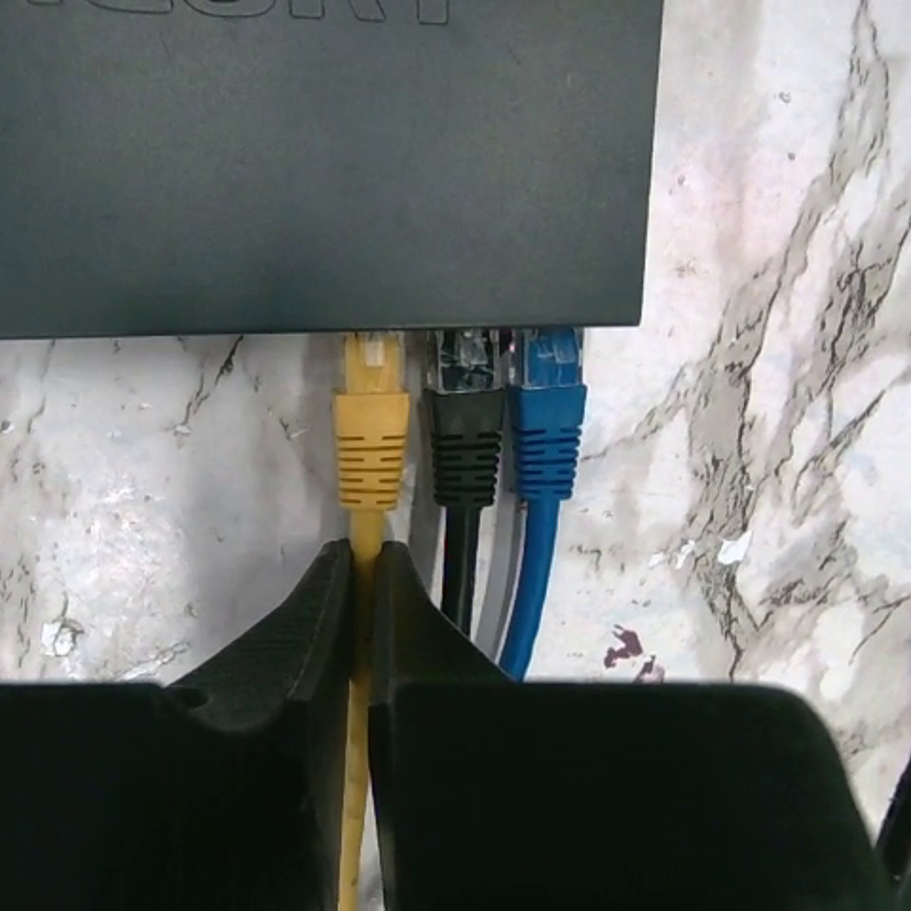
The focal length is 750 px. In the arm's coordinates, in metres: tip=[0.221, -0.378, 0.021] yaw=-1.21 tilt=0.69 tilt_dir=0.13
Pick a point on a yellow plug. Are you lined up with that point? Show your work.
Yellow plug: at (371, 409)
Where the gripper would land if lowered vertically: (364, 551)
Error right in the image ~ -0.001 m
Error up in the image ~ 0.032 m
Image right, in the arm's axes = (cos(yaw), sin(yaw)) = (cos(-1.21), sin(-1.21)) = (0.353, -0.936)
Image up, in the arm's axes = (-sin(yaw), cos(yaw)) = (0.936, 0.353)
Move = error right * image right + error up * image up = -0.001 * (0.353, -0.936) + 0.032 * (0.936, 0.353) = (0.030, 0.012) m
Target = tip + move = (0.221, -0.378) + (0.030, 0.012) = (0.251, -0.366) m
Length of the move = sqrt(0.030**2 + 0.012**2) = 0.032 m
Lined up (within 0.02 m)? 0.032 >= 0.02, so no
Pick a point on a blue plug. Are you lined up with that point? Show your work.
Blue plug: at (547, 433)
Where the gripper would land if lowered vertically: (364, 551)
Error right in the image ~ 0.032 m
Error up in the image ~ 0.026 m
Image right, in the arm's axes = (cos(yaw), sin(yaw)) = (cos(-1.21), sin(-1.21)) = (0.353, -0.936)
Image up, in the arm's axes = (-sin(yaw), cos(yaw)) = (0.936, 0.353)
Move = error right * image right + error up * image up = 0.032 * (0.353, -0.936) + 0.026 * (0.936, 0.353) = (0.036, -0.021) m
Target = tip + move = (0.221, -0.378) + (0.036, -0.021) = (0.257, -0.399) m
Length of the move = sqrt(0.036**2 + (-0.021)**2) = 0.042 m
Lined up (within 0.02 m)? 0.042 >= 0.02, so no
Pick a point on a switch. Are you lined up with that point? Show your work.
Switch: at (205, 164)
Where the gripper would land if lowered vertically: (364, 551)
Error right in the image ~ -0.025 m
Error up in the image ~ 0.069 m
Image right, in the arm's axes = (cos(yaw), sin(yaw)) = (cos(-1.21), sin(-1.21)) = (0.353, -0.936)
Image up, in the arm's axes = (-sin(yaw), cos(yaw)) = (0.936, 0.353)
Move = error right * image right + error up * image up = -0.025 * (0.353, -0.936) + 0.069 * (0.936, 0.353) = (0.056, 0.048) m
Target = tip + move = (0.221, -0.378) + (0.056, 0.048) = (0.277, -0.330) m
Length of the move = sqrt(0.056**2 + 0.048**2) = 0.074 m
Lined up (within 0.02 m)? 0.074 >= 0.02, so no
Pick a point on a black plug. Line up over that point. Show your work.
Black plug: at (465, 433)
Where the gripper would land if lowered vertically: (364, 551)
Error right in the image ~ 0.017 m
Error up in the image ~ 0.027 m
Image right, in the arm's axes = (cos(yaw), sin(yaw)) = (cos(-1.21), sin(-1.21)) = (0.353, -0.936)
Image up, in the arm's axes = (-sin(yaw), cos(yaw)) = (0.936, 0.353)
Move = error right * image right + error up * image up = 0.017 * (0.353, -0.936) + 0.027 * (0.936, 0.353) = (0.031, -0.006) m
Target = tip + move = (0.221, -0.378) + (0.031, -0.006) = (0.252, -0.384) m
Length of the move = sqrt(0.031**2 + (-0.006)**2) = 0.032 m
Lined up already (within 0.02 m)? 0.032 >= 0.02, so no
